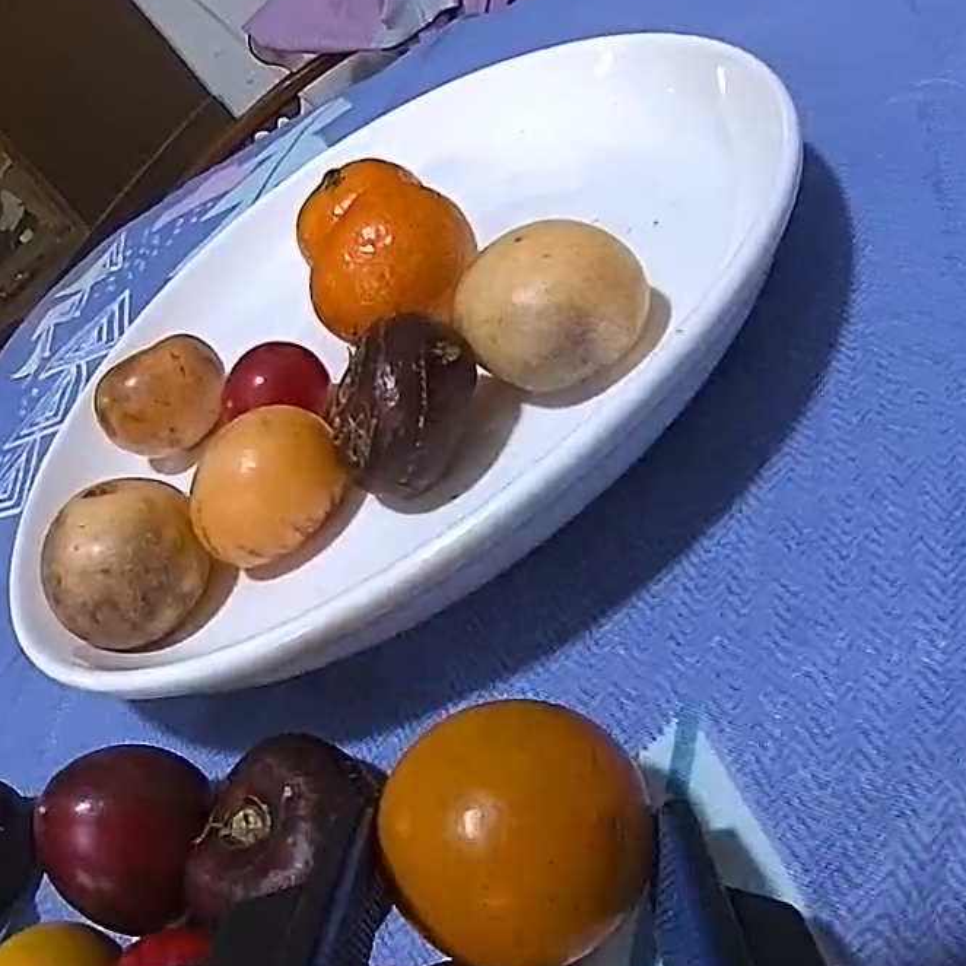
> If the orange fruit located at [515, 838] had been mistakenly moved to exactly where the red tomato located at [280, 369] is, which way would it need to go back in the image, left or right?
right
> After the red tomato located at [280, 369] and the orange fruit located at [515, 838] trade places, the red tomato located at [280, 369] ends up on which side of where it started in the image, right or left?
right
